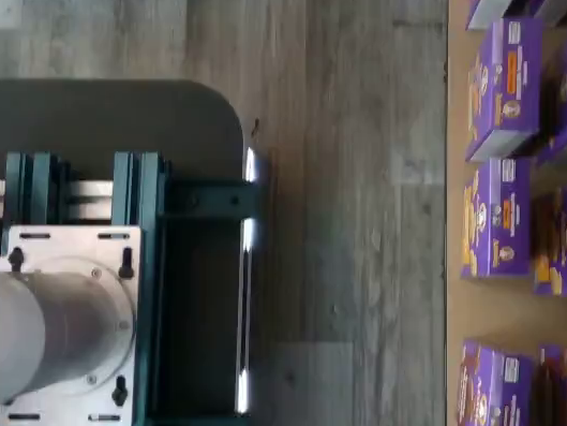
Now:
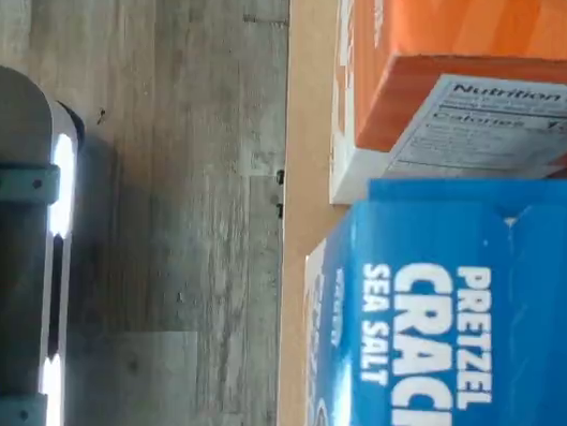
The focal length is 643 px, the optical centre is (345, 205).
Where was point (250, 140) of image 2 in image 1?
[401, 147]
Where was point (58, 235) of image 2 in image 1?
[246, 250]
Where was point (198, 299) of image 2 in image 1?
[352, 311]
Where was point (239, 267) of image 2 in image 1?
[392, 279]
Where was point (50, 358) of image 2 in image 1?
[241, 374]
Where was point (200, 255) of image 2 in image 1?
[353, 266]
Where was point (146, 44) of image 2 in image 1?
[297, 53]
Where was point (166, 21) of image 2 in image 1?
[316, 29]
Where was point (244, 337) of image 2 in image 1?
[399, 351]
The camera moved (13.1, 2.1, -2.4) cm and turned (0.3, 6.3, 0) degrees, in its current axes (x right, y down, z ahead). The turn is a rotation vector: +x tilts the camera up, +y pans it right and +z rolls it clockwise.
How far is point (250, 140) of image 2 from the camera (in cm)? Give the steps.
In image 1: (401, 147)
Lens distortion: small
Corrected for the turn = (401, 147) rotated by (-0.3, -6.3, 0) degrees = (330, 151)
Disparity in x = 330 - 250 = 80 px
Pixels from centre = 330 - 345 = -15 px
Depth = (focal length * move right - pixels from centre * move ahead) / disparity = (643 * 13.1 - (-15) * (-2.4)) / 80 = (8423.3 - 36) / 80 = 8387.3 / 80 = 104.8 cm
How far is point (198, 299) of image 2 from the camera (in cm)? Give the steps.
In image 1: (352, 311)
Lens distortion: small
Corrected for the turn = (352, 311) rotated by (-0.3, -6.3, 0) degrees = (281, 315)
Disparity in x = 281 - 198 = 83 px
Pixels from centre = 281 - 345 = -64 px
Depth = (focal length * move right - pixels from centre * move ahead) / disparity = (643 * 13.1 - (-64) * (-2.4)) / 83 = (8423.3 - 153.6) / 83 = 8269.7 / 83 = 99.6 cm
